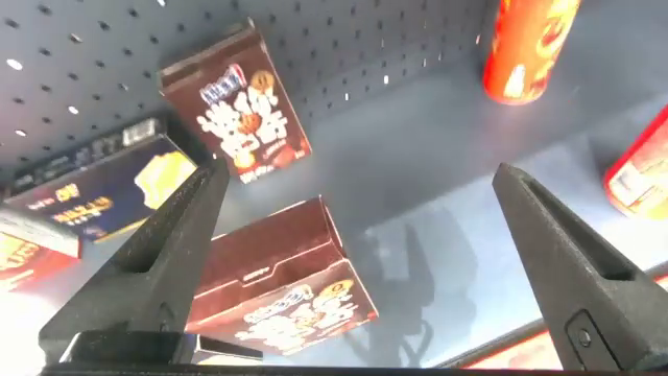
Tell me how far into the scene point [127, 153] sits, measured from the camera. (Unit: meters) Approximately 0.31 meters.
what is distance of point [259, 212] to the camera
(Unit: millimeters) Approximately 376 millimeters.
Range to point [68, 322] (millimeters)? Approximately 63 millimeters.
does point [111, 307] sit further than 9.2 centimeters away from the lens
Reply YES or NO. NO.
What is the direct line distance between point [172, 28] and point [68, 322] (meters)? Approximately 0.29 meters.
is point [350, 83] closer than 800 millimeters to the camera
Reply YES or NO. YES.
